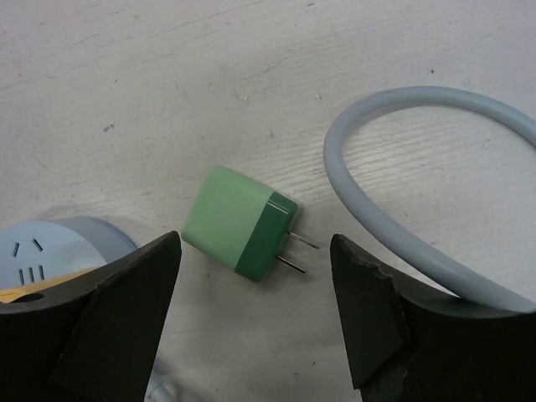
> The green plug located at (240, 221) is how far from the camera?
14.5 centimeters
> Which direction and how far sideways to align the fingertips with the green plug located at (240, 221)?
Left 0.6 centimeters
